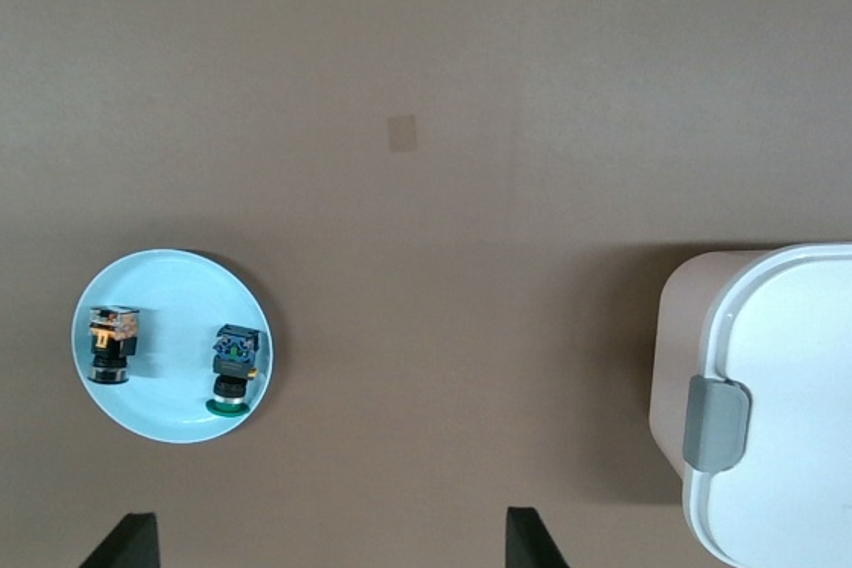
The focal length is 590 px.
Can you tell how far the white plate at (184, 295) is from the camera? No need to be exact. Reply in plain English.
Approximately 53 centimetres.
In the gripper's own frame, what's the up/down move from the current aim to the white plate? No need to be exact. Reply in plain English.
Target offset 4 centimetres up.
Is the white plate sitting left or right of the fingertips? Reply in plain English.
Going by the photo, left.
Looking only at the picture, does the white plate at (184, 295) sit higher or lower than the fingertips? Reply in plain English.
In the picture, the white plate at (184, 295) appears higher than the fingertips.
